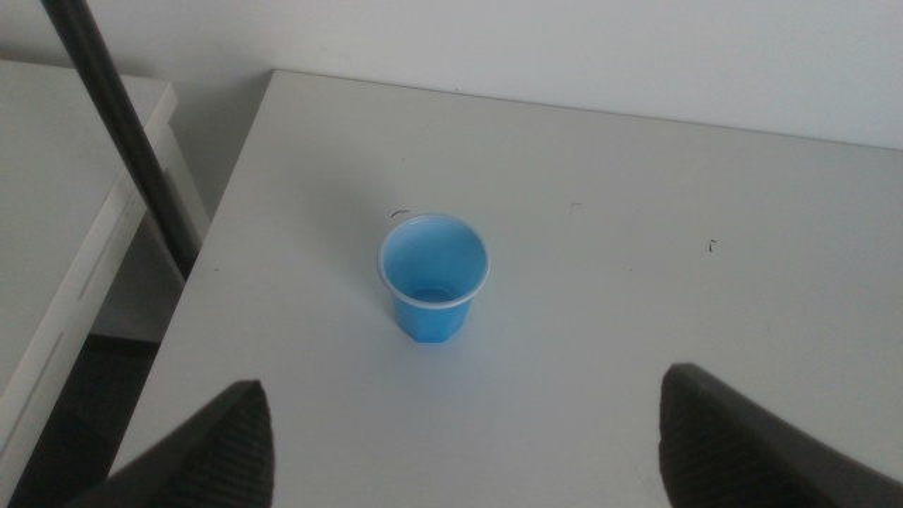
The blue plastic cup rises 8 centimeters from the table.
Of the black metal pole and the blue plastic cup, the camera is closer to the black metal pole.
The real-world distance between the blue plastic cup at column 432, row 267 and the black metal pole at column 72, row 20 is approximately 26 centimeters.
